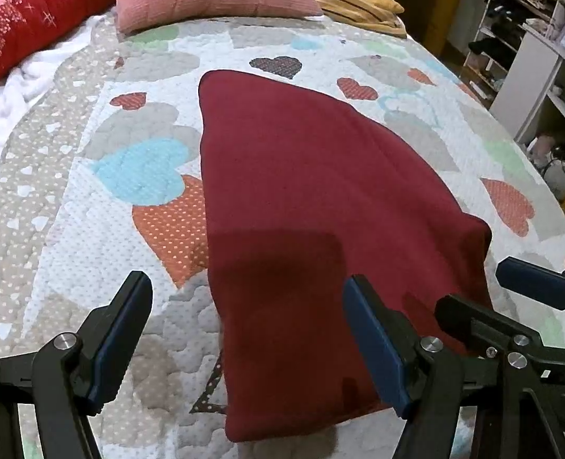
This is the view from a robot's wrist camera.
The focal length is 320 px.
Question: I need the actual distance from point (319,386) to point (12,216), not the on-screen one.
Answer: 263 millimetres

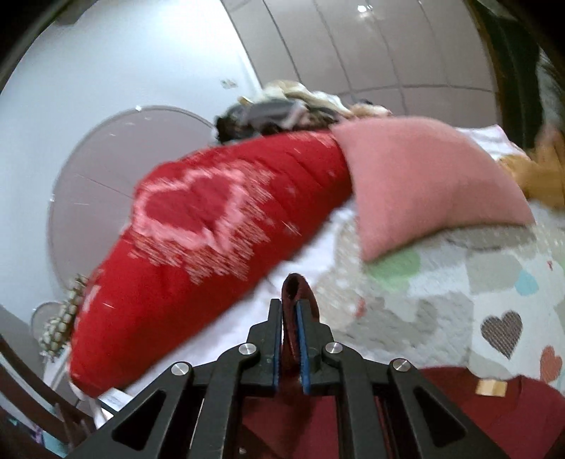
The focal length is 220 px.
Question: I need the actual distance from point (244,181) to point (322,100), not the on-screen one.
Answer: 613 millimetres

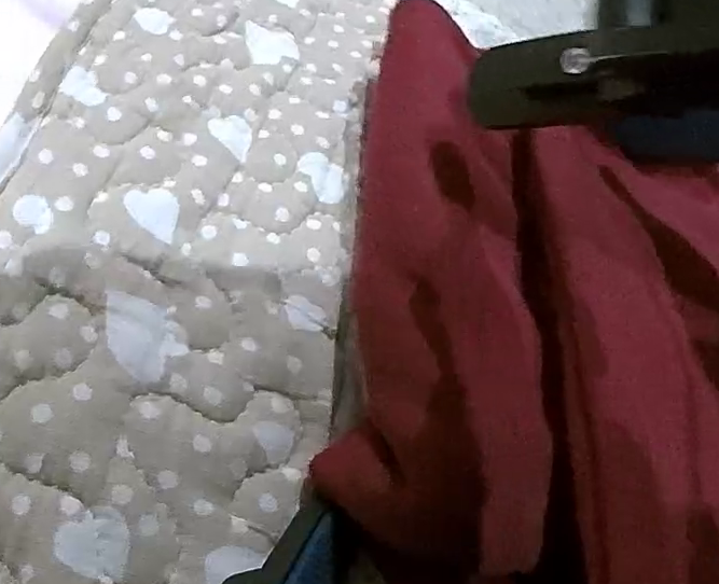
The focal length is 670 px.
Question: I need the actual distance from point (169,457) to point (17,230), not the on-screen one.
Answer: 51 millimetres

